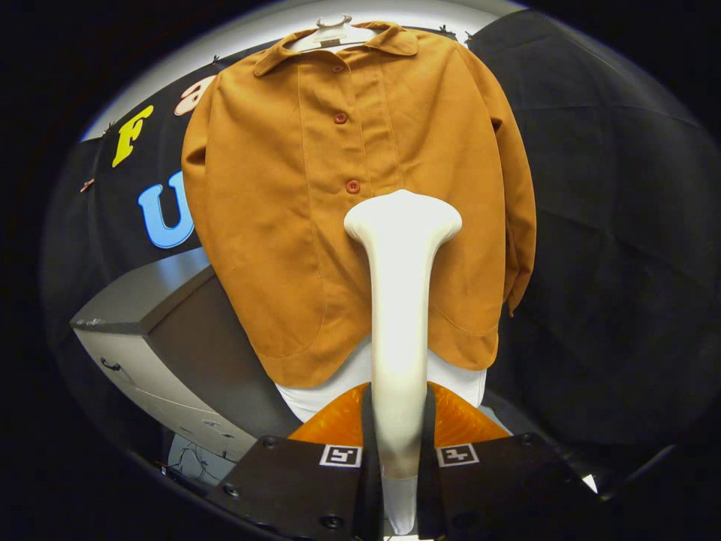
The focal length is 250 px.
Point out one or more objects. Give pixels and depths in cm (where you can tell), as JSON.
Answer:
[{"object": "white garment steamer", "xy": [401, 300]}, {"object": "pale hanger", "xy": [332, 34]}, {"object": "grey cabinet", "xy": [162, 331]}, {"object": "lowest visible red button", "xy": [352, 185], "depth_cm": 25.2}]

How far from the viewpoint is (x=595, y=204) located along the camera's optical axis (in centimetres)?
34.5

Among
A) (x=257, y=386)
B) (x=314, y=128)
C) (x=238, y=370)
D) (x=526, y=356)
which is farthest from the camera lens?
(x=526, y=356)

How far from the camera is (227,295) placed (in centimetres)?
28.4

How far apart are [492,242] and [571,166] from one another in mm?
457

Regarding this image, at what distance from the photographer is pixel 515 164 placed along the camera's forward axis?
0.237m

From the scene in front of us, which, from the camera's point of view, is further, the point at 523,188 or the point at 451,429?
the point at 523,188

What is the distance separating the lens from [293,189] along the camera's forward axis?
0.829 feet

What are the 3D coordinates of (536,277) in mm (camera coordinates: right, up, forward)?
(512, -19, 587)

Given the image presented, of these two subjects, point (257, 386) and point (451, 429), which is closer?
point (451, 429)

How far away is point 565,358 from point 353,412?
0.709 metres

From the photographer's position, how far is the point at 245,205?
0.253 metres

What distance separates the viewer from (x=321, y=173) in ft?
0.815

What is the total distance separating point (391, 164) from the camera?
0.244m

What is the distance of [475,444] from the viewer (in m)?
0.057

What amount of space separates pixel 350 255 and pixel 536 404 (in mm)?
850

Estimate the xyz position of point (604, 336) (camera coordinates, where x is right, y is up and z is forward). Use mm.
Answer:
(576, -181, 345)

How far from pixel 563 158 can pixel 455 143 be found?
18.07 inches
